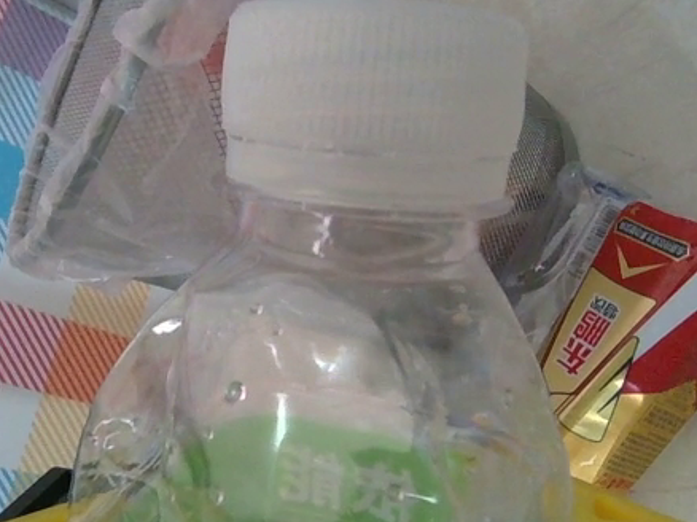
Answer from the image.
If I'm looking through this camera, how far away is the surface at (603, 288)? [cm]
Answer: About 28.8 centimetres
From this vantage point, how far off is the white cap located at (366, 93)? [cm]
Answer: About 7.7 centimetres
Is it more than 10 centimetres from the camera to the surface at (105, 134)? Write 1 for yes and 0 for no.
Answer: 1
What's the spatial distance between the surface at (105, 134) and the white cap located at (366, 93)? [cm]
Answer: About 18.6 centimetres
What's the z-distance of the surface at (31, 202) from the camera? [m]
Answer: About 0.391 metres
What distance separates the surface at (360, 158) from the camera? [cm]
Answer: About 7.9 centimetres
